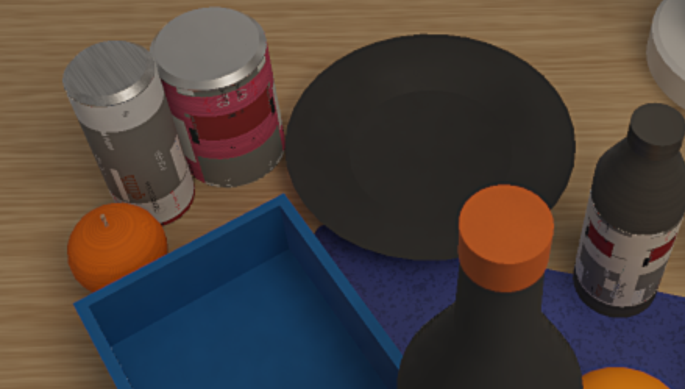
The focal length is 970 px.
What is the depth value of the can near (130, 128)?
1: 6 inches
2: 24 inches
3: 12 inches
4: 48 inches
2

Estimate the real-world distance between the bin near (250, 366) and the spot at pixel (365, 105).
1: 9 inches
2: 5 inches
1

Let me check the distance from the plate near (423, 139) to the can near (130, 128).
1: 8 inches
2: 5 inches
3: 3 inches
1

The spot at pixel (347, 378) and the plate near (423, 139): which one is nearer to the camera?
1: the spot at pixel (347, 378)
2: the plate near (423, 139)
1

